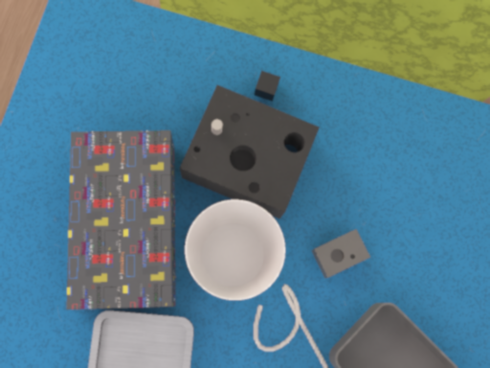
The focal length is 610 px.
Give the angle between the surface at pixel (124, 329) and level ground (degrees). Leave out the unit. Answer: 0
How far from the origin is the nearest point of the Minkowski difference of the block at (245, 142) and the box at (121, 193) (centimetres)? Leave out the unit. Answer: 1.0
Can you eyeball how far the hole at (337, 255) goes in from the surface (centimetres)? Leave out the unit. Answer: 0.8
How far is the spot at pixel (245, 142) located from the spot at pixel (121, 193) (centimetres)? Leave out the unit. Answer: 16.8
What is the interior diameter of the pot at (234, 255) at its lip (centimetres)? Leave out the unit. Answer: 11.5
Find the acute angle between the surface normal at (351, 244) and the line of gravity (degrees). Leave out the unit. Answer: 0
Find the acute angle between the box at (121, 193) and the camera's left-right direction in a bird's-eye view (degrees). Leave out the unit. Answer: 88
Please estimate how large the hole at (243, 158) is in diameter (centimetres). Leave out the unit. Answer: 3.4
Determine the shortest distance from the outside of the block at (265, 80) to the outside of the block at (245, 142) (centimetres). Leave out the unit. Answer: 2.8
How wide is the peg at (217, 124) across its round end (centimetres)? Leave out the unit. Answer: 1.3
